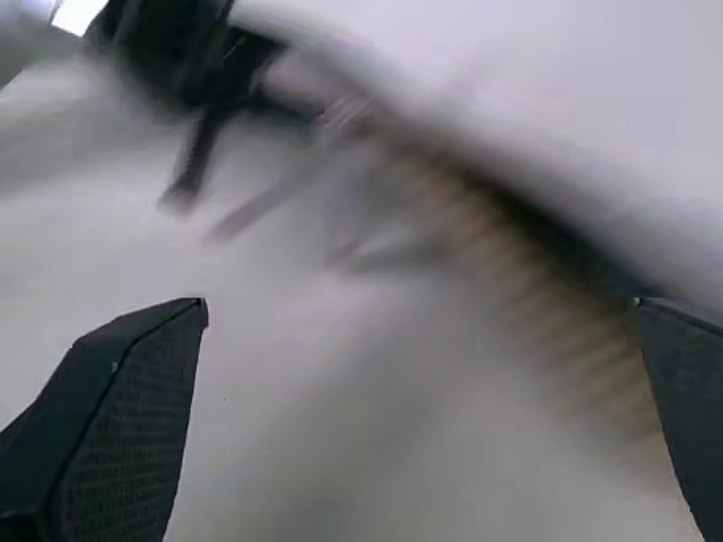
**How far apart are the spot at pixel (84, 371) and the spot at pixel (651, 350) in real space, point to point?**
Approx. 8.1 centimetres

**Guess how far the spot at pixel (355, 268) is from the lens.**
Approx. 25.9 centimetres

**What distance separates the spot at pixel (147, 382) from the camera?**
Approx. 7.6 centimetres

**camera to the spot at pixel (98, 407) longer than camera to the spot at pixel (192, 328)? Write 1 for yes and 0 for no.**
0

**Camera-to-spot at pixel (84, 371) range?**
Approx. 7.0 centimetres

